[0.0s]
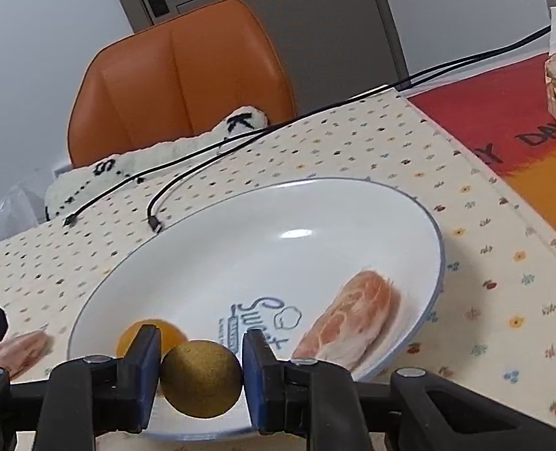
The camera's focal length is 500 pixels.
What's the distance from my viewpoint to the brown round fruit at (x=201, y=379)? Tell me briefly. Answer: Estimated at 11.9 centimetres.
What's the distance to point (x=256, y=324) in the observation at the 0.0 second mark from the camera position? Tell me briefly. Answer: I'd say 27.3 centimetres.
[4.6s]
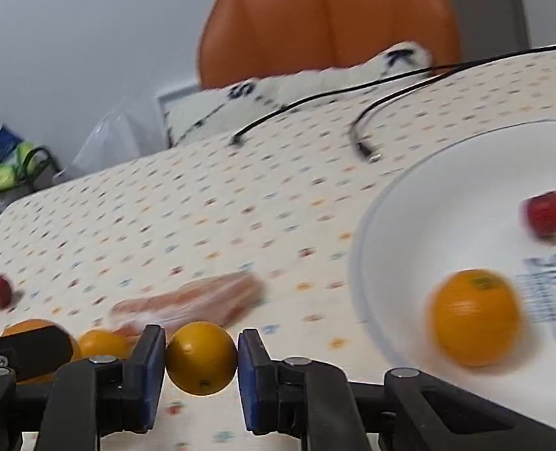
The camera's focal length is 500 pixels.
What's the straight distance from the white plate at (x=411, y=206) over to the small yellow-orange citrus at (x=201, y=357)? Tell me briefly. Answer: I'd say 15.9 centimetres.
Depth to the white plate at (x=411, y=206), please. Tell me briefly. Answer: Roughly 24.9 centimetres from the viewpoint.
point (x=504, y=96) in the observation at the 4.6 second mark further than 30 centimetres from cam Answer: yep
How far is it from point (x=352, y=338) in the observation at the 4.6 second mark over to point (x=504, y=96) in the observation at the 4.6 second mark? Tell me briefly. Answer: Around 28.0 centimetres, point to point.
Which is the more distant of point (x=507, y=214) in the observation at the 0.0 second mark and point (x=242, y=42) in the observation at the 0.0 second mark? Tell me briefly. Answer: Point (x=242, y=42) in the observation at the 0.0 second mark is farther.
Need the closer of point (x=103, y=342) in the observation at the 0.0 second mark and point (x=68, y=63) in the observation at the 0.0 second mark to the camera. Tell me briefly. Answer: Point (x=103, y=342) in the observation at the 0.0 second mark is nearer.
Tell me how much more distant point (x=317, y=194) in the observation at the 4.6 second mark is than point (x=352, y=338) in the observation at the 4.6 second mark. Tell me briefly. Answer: Point (x=317, y=194) in the observation at the 4.6 second mark sits 12.3 centimetres further back.
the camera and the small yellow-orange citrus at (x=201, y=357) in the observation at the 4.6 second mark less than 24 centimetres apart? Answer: yep
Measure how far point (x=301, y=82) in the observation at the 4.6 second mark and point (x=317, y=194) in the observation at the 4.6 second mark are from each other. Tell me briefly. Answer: ~47.3 centimetres
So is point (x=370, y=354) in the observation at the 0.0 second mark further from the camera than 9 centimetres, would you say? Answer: yep
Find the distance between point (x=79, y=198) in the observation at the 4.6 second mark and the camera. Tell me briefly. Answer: It's about 49.3 centimetres away.
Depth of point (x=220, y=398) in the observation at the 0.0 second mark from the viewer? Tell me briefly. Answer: Approximately 11.8 centimetres.
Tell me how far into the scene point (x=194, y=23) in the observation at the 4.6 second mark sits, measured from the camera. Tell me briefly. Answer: 157.7 centimetres.
